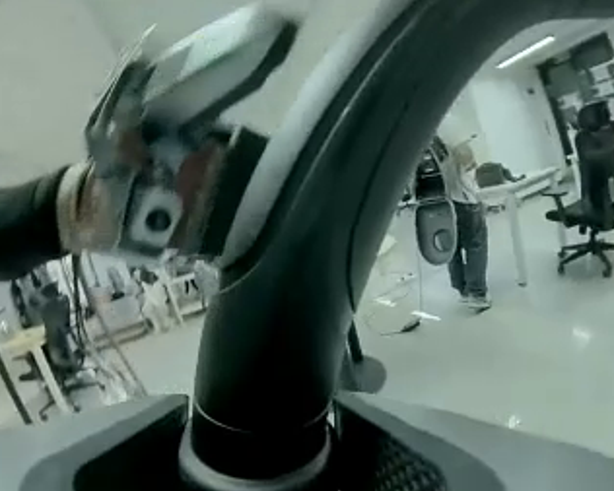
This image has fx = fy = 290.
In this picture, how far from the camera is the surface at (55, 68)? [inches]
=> 69.3 inches
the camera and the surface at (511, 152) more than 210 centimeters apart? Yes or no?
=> yes
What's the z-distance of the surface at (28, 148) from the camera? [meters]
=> 2.510 meters
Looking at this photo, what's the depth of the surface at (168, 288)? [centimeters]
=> 408.3 centimeters
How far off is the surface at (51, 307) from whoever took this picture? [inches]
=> 78.9 inches
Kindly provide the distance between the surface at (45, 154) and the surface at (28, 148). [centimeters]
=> 30.7 centimeters
